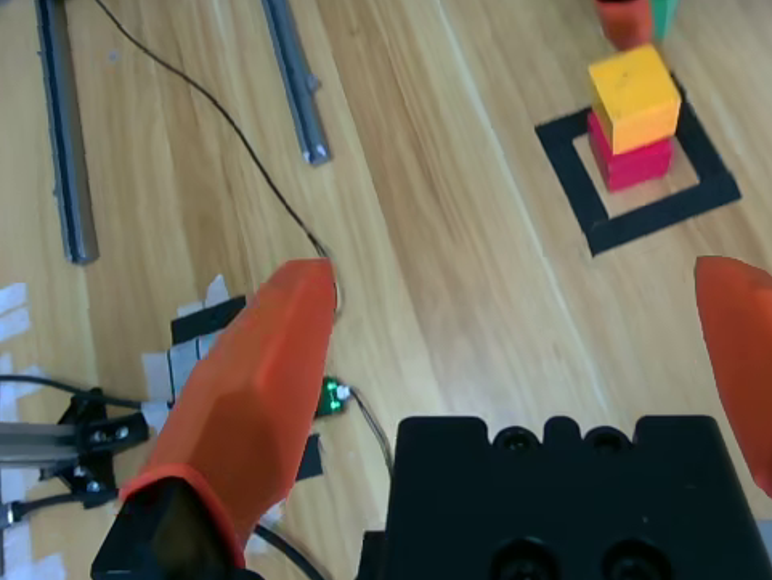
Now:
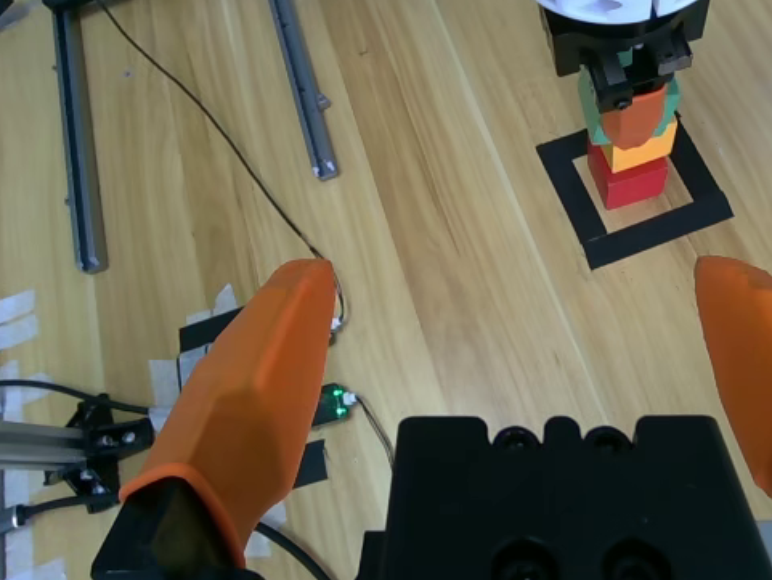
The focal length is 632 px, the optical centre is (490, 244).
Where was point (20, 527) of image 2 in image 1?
[16, 523]
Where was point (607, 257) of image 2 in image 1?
[609, 243]
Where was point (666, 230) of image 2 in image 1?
[671, 213]
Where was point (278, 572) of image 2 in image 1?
[274, 571]
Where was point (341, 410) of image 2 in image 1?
[335, 404]
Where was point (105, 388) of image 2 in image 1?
[97, 382]
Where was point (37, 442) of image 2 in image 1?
[31, 441]
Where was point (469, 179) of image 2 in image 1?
[465, 162]
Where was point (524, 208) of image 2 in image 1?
[522, 192]
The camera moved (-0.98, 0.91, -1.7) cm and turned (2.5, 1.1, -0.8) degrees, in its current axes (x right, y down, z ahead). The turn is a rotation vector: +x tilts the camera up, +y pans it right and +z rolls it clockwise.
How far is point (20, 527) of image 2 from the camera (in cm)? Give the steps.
Match in image 1: (16, 523)
Lens distortion: too large to triangulate
Depth ~ 40.6 cm
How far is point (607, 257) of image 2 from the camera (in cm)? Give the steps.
Match in image 1: (609, 243)
Lens distortion: small
With the camera's turn undone = (609, 243) rotated by (-2.5, -1.1, 0.8) degrees = (596, 272)
Disparity in y = 272 - 257 = 15 px
Pixels from centre = 272 - 244 = 28 px
Depth = (focal length * move down - pixels from centre * move ahead) / disparity = (632 * 0.91 - 28 * (-1.7)) / 15 = (575.12 - (-47.6)) / 15 = 622.72 / 15 = 41.5 cm
